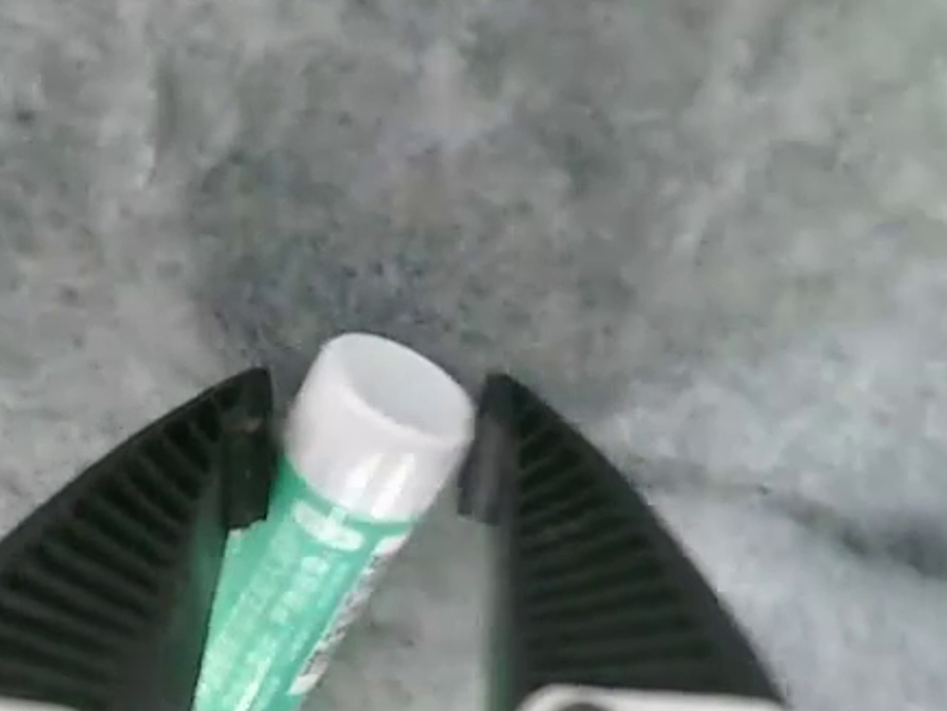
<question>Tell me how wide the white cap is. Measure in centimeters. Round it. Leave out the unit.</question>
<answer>2</answer>
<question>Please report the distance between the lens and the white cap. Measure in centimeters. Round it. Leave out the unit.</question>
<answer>12</answer>
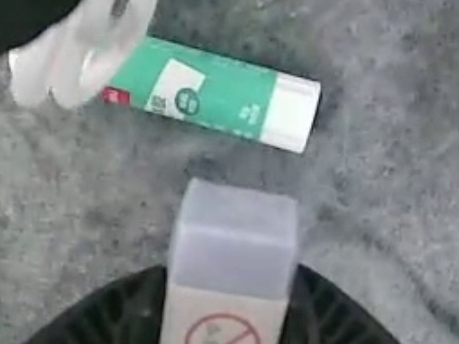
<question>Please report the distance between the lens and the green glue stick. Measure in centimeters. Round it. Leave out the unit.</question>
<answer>21</answer>
